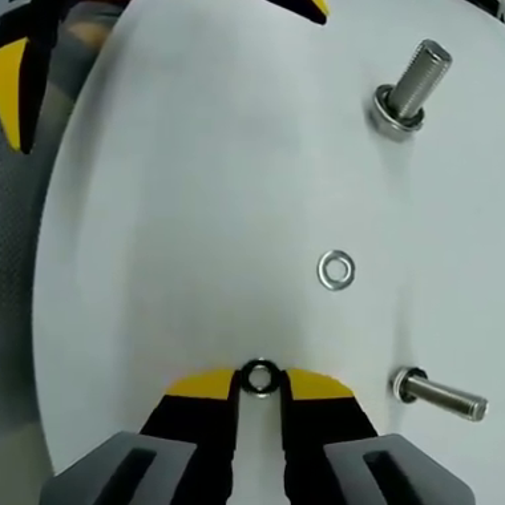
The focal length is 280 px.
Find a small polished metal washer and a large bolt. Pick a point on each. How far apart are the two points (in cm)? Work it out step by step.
Small polished metal washer: pixel (331, 258), depth ~ 13.1 cm
Large bolt: pixel (411, 384), depth ~ 10.7 cm
Offset in the image plane ~ 7.2 cm
Depth offset = 13.1 - 10.7 = 2.4 cm
Straight-line distance = sqrt(offset in the image plane**2 + depth offset**2) = sqrt(7.2**2 + 2.4**2) = 7.6 cm
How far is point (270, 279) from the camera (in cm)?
13.0
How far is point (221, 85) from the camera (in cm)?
15.7
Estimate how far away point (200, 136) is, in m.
0.148
